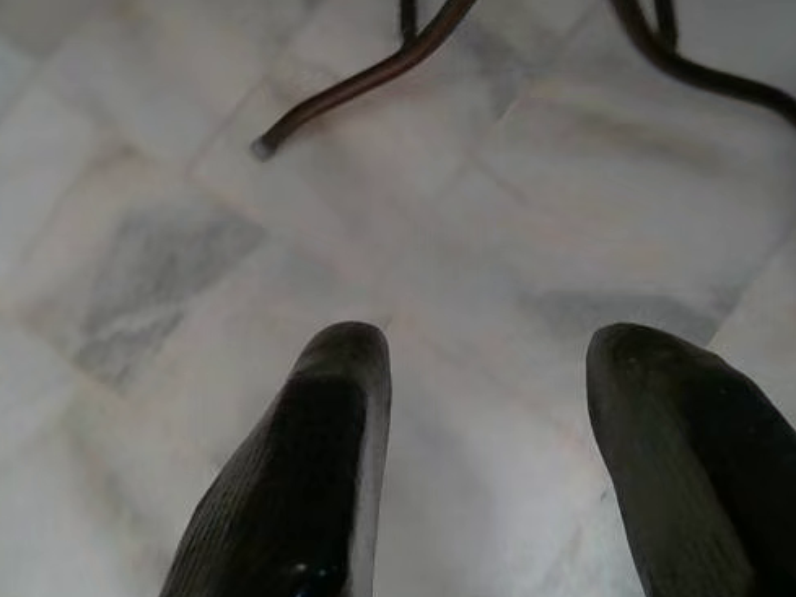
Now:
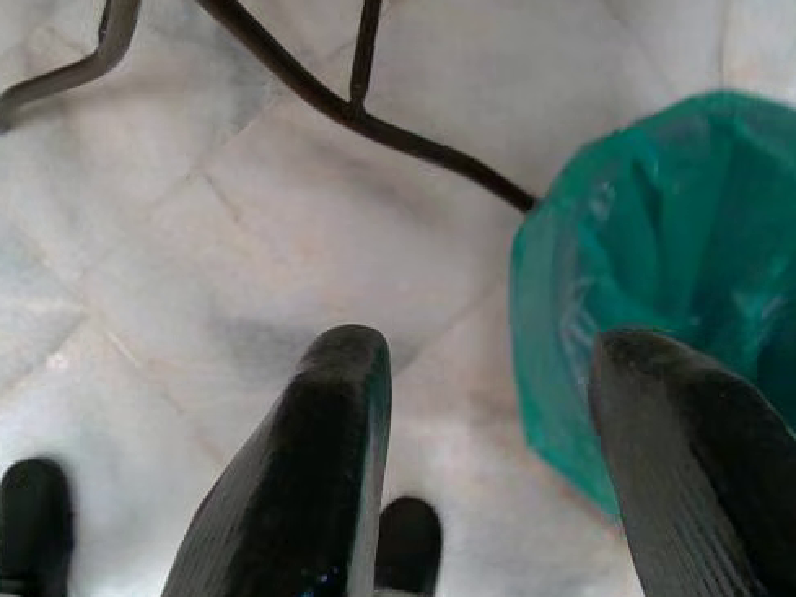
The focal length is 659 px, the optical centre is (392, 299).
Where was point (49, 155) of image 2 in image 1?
[319, 171]
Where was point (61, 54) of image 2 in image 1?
[307, 78]
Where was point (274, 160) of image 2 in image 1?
[541, 138]
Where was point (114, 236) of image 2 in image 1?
[402, 235]
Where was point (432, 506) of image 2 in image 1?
hidden
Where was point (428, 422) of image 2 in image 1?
[767, 364]
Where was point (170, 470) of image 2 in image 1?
[516, 452]
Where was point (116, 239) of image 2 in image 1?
[404, 238]
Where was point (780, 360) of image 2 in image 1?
out of view
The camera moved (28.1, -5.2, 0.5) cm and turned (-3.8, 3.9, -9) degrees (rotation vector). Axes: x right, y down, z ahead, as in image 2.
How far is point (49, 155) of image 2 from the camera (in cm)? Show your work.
Same point in image 1: (319, 171)
Lens distortion: small
With the camera's turn undone = (319, 171) rotated by (3.8, -3.9, 9) degrees = (297, 110)
Shift in x = 297 - 49 = 248 px
Pixels from centre = 297 - 392 = -95 px
Depth = (focal length * move right - pixels from centre * move ahead) / shift = (659 * 28.1 - (-95) * 0.5) / 248 = (18517.9 - (-47.5)) / 248 = 18565.4 / 248 = 74.9 cm
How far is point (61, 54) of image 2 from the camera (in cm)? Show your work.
Same point in image 1: (307, 78)
Lens distortion: small
With the camera's turn undone = (307, 78) rotated by (3.8, -3.9, 9) degrees = (299, 11)
Shift in x = 299 - 61 = 238 px
Pixels from centre = 299 - 392 = -93 px
Depth = (focal length * move right - pixels from centre * move ahead) / shift = (659 * 28.1 - (-93) * 0.5) / 238 = (18517.9 - (-46.5)) / 238 = 18564.4 / 238 = 78.0 cm
